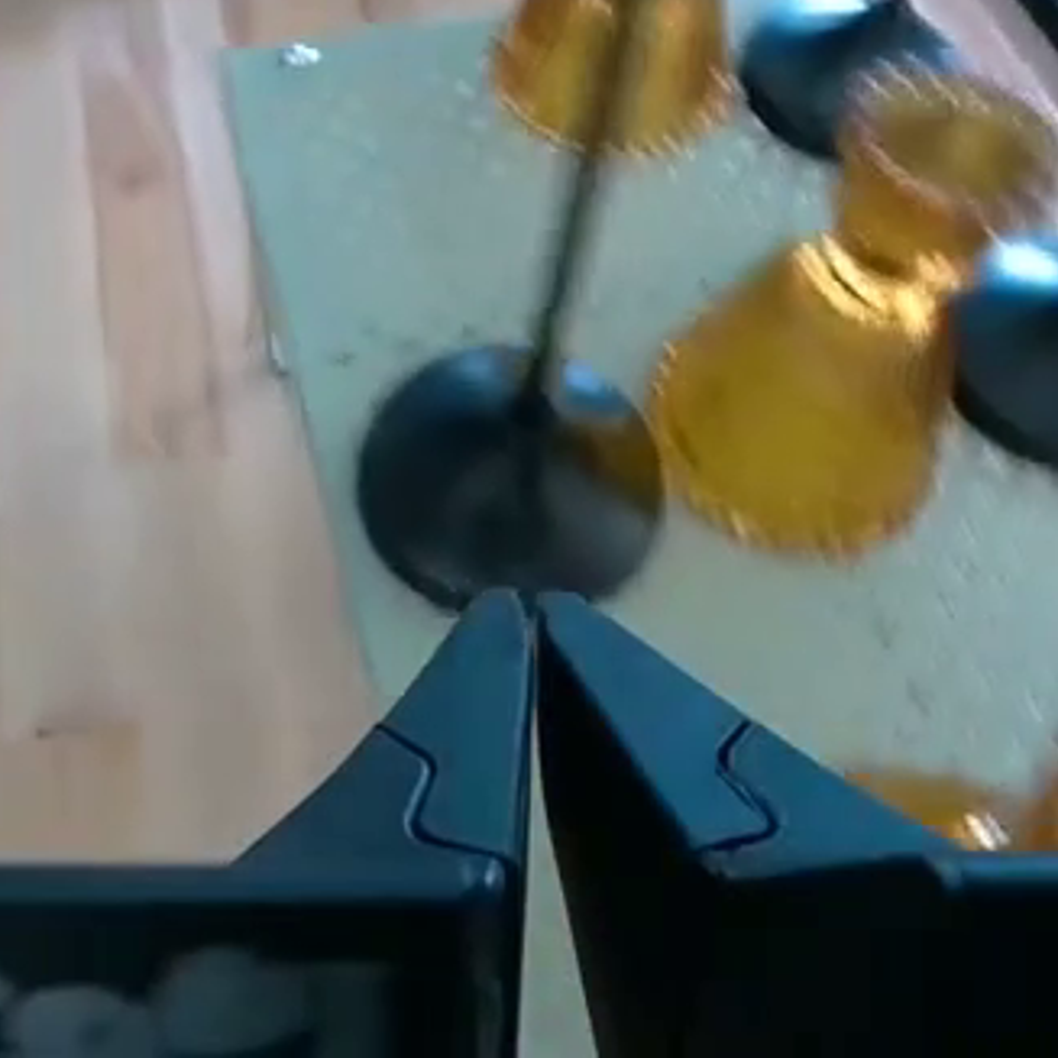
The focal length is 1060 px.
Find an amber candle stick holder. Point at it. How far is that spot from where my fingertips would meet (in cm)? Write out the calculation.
Where the fingertips would meet: at (555, 653), depth ≈ 10.9 cm
Amber candle stick holder: at (804, 373), depth ≈ 21.5 cm
Ahead = object depth − fingertip depth = 21.5 − 10.9 = 10.6 cm
Right of the fingertips ≈ 6.1 cm
Down from the fingertips ≈ -3.9 cm
Straight-line distance = √(ahead² + right² + down²) = √(10.6² + 6.1² + (-3.9)²) = 12.8 cm
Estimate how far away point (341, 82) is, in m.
0.304
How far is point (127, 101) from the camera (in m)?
0.486
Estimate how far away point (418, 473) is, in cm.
22.1
